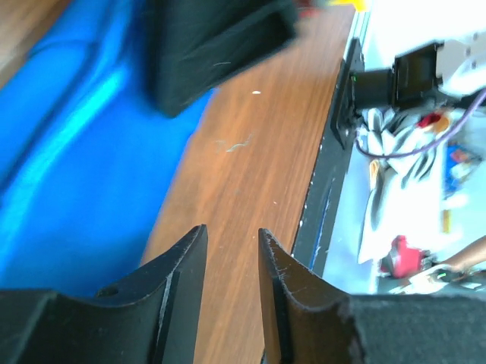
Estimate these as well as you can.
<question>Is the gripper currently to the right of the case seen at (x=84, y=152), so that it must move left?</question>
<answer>Yes.</answer>
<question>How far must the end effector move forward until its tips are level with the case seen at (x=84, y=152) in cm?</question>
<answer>2.0 cm more.</answer>
